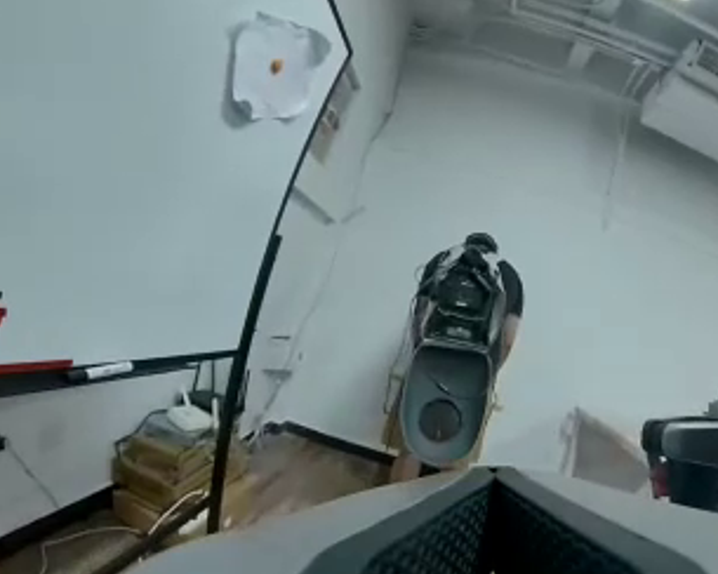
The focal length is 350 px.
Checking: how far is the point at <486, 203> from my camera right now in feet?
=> About 7.4 feet.
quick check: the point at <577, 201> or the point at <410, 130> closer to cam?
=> The point at <577, 201>.
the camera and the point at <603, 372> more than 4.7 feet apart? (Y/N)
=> Y.
